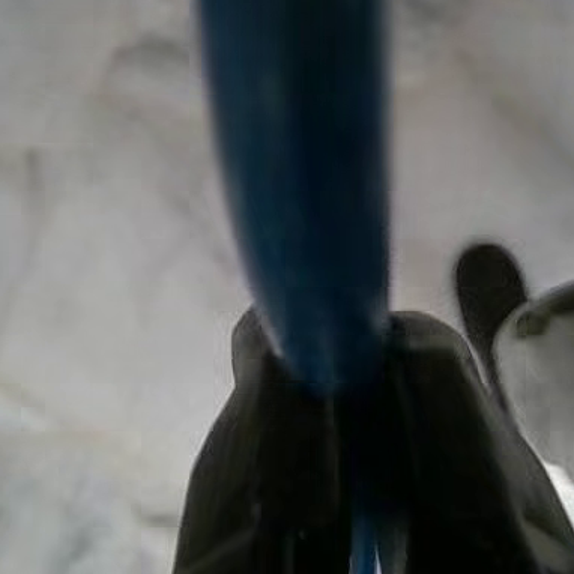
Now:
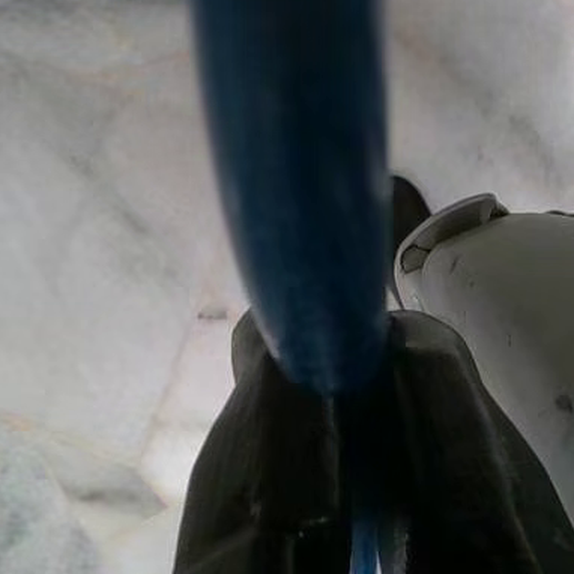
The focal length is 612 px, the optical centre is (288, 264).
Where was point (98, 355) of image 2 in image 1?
[180, 385]
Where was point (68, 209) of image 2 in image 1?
[166, 244]
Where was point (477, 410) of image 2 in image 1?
on the gripper
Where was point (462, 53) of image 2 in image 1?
[561, 126]
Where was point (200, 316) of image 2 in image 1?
hidden
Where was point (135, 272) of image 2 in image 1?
[224, 309]
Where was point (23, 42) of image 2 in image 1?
[139, 86]
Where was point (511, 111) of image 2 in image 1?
out of view
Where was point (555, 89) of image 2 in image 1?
out of view
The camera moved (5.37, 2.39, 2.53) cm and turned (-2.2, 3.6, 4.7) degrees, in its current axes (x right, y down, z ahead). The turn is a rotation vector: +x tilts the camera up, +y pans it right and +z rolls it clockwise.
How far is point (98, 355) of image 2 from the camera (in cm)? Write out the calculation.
In image 1: (180, 385)
Lens distortion: small
Without the rotation = (180, 385) rotated by (2.2, -3.6, -4.7) degrees = (150, 372)
Parallax in x = 150 - 98 = 52 px
Pixels from centre = 150 - 288 = -138 px
Depth = (focal length * move right - pixels from centre * move ahead) / parallax = (612 * 5.37 - (-138) * 2.53) / 52 = (3286.44 - (-349.14)) / 52 = 3635.58 / 52 = 69.9 cm
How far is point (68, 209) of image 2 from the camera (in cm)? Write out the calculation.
In image 1: (166, 244)
Lens distortion: small
Without the rotation = (166, 244) rotated by (2.2, -3.6, -4.7) degrees = (123, 232)
Parallax in x = 123 - 68 = 55 px
Pixels from centre = 123 - 288 = -165 px
Depth = (focal length * move right - pixels from centre * move ahead) / parallax = (612 * 5.37 - (-165) * 2.53) / 55 = (3286.44 - (-417.45)) / 55 = 3703.89 / 55 = 67.3 cm
